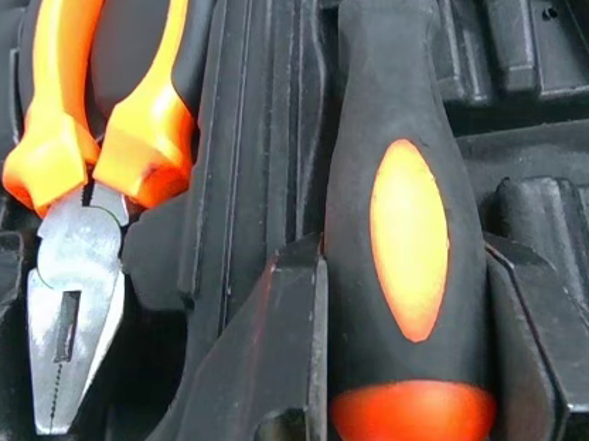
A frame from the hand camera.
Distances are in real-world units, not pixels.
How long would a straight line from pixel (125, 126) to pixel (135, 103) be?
About 0.6 cm.
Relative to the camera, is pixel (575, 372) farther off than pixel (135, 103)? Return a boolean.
False
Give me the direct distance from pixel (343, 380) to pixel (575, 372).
About 2.9 cm.
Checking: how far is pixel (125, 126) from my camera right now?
About 12.5 cm.
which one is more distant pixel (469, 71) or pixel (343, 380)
Pixel (469, 71).
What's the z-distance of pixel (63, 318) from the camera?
About 11.3 cm.
